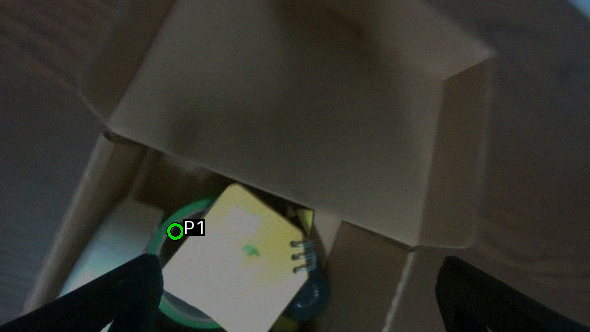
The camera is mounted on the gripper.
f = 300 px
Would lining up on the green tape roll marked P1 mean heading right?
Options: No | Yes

No

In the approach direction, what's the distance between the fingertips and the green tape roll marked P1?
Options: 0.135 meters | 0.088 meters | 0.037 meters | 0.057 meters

0.088 meters

